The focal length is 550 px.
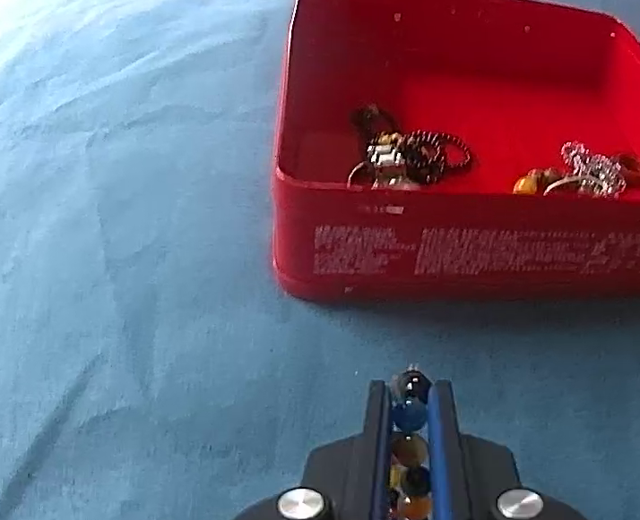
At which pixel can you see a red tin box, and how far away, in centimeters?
[497,251], 23.2 centimeters

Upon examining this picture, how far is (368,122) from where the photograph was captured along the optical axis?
34.2 cm

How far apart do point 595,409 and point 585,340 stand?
0.125 ft

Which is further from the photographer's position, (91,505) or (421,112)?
(421,112)

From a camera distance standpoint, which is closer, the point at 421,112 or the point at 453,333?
the point at 453,333

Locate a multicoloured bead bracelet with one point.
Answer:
(410, 467)

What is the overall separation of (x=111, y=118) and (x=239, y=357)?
0.681 ft

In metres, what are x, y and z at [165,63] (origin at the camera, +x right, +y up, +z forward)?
(-0.122, 0.148, 0.393)

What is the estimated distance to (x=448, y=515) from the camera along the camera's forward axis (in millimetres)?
77

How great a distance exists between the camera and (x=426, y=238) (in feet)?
0.744

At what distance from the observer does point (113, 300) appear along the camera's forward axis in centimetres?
25.0

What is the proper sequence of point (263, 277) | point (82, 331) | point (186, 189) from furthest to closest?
point (186, 189) → point (263, 277) → point (82, 331)

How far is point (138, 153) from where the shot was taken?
32.1 cm

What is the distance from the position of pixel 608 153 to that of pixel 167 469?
1.113 ft

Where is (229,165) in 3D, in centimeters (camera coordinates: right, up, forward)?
(-5.4, 5.5, 31.5)

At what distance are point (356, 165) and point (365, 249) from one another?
0.333ft

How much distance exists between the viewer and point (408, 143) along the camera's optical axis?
11.57 inches

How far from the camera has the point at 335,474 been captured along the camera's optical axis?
0.093 metres

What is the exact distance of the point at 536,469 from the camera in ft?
0.659
